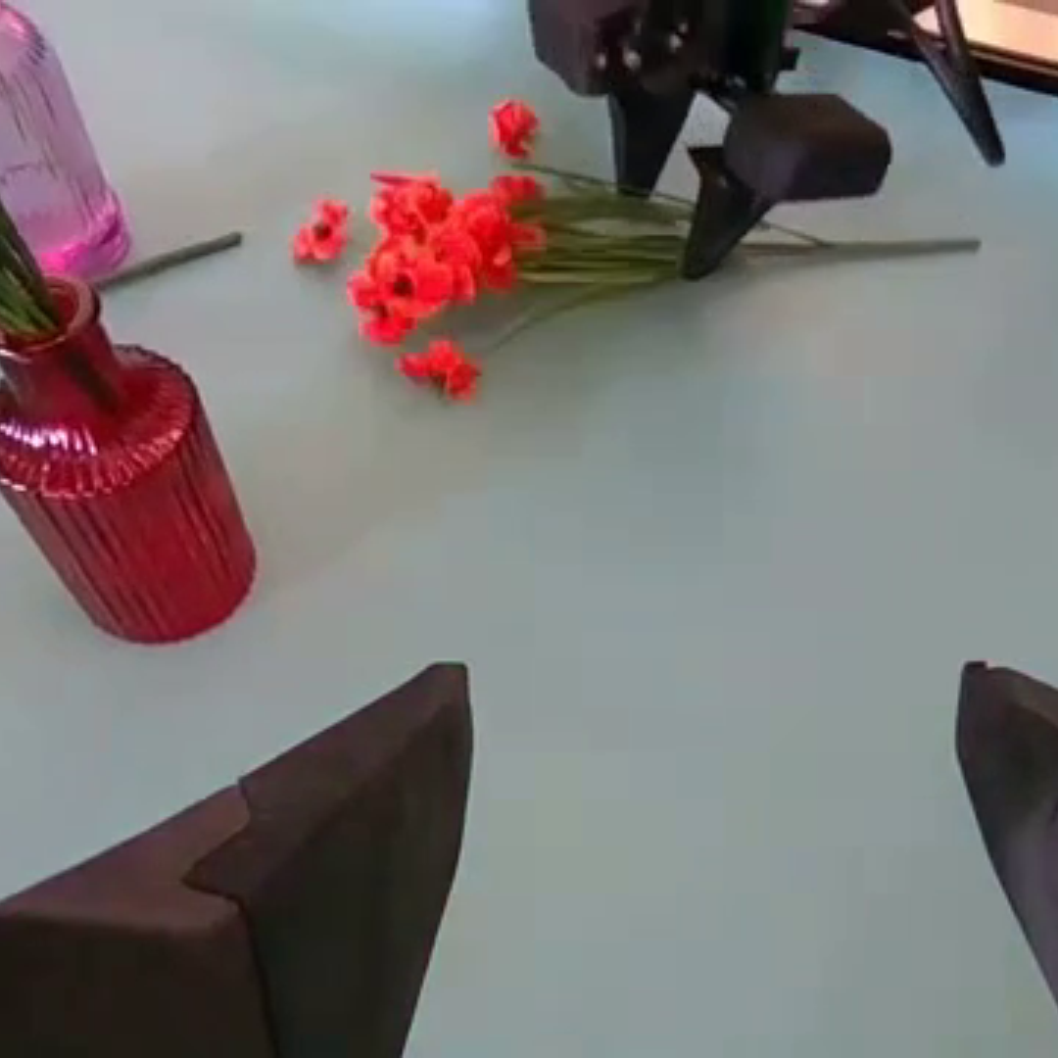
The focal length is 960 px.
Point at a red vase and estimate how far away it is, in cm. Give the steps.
Location: (95, 445)
Opposite edges: (21, 518), (197, 401)
Size in pixels = √((197 - 21)² + (518 - 401)²) = 211 px
Physical size ≈ 5.7 cm
Distance from the camera = focal length × physical size / size in pixels = 960 × 5.7 / 211 = 25.9 cm
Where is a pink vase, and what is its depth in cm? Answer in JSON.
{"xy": [4, 69], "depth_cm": 34.4}
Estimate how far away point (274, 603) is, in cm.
33.4
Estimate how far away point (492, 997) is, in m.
0.27
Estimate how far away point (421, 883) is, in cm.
8.7
